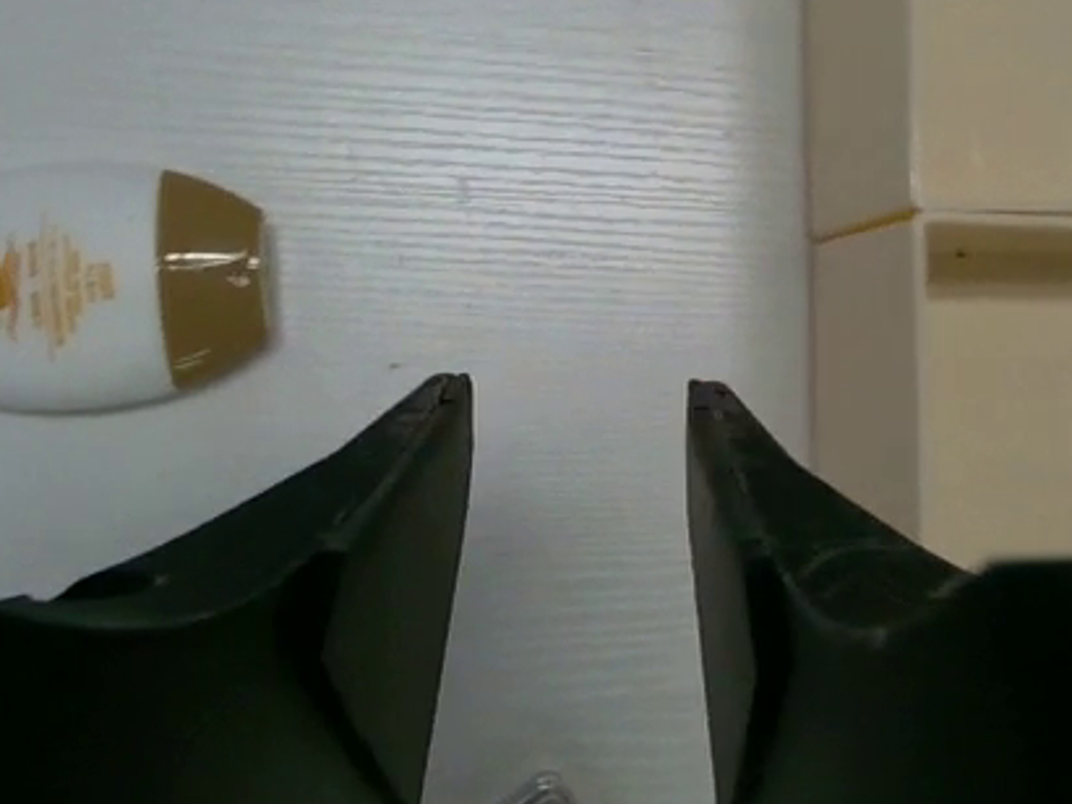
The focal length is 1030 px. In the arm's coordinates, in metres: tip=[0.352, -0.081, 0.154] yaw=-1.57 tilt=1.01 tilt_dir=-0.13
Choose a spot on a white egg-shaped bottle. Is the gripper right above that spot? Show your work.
White egg-shaped bottle: pixel (53, 288)
Going straight down, the gripper lands at: (493, 400)
Gap right in the picture ~ -0.110 m
Gap up in the picture ~ 0.026 m
Picture right, in the arm's axes = (cos(yaw), sin(yaw)) = (cos(-1.57), sin(-1.57)) = (0.001, -1.000)
Picture up, in the arm's axes = (-sin(yaw), cos(yaw)) = (1.000, 0.001)
Move = gap right * picture right + gap up * picture up = -0.110 * (0.001, -1.000) + 0.026 * (1.000, 0.001) = (0.026, 0.110) m
New position = tip + move = (0.352, -0.081) + (0.026, 0.110) = (0.378, 0.029) m
Distance to move = sqrt(0.026**2 + 0.110**2) = 0.113 m
Lined up (within 0.02 m)? 0.113 >= 0.02, so no
